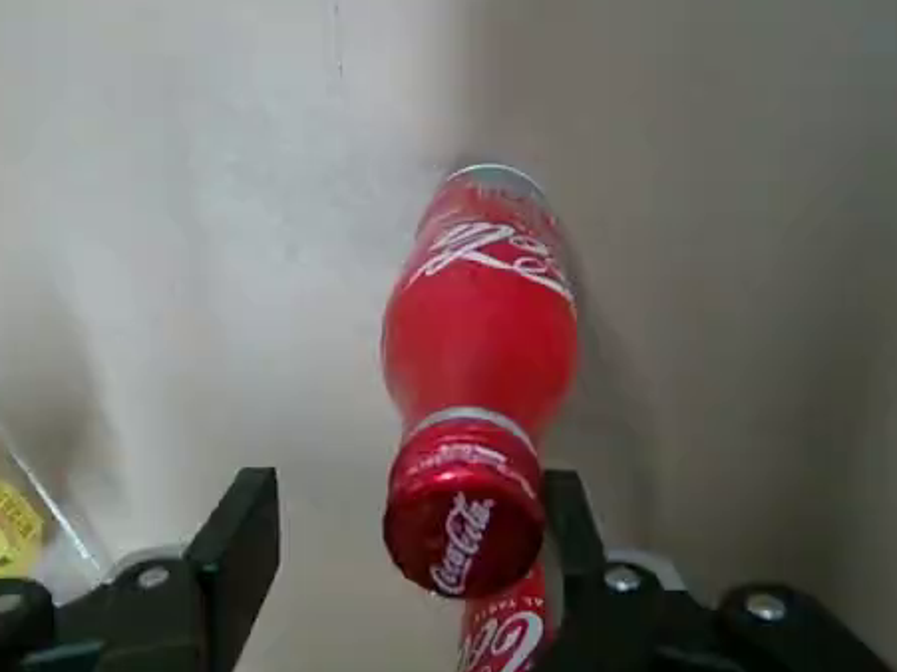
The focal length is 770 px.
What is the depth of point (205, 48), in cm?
29.1
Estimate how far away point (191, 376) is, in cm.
33.8
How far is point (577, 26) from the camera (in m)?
0.278
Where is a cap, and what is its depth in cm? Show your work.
Pixel: (464, 521)
Edge pixels: (464, 418), (464, 597)
Span in the image = 597 - 418 = 179 px
Actual span ≈ 3.1 cm
Distance = focal length · actual span / span in the image = 770 · 3.1 / 179 = 13.3 cm
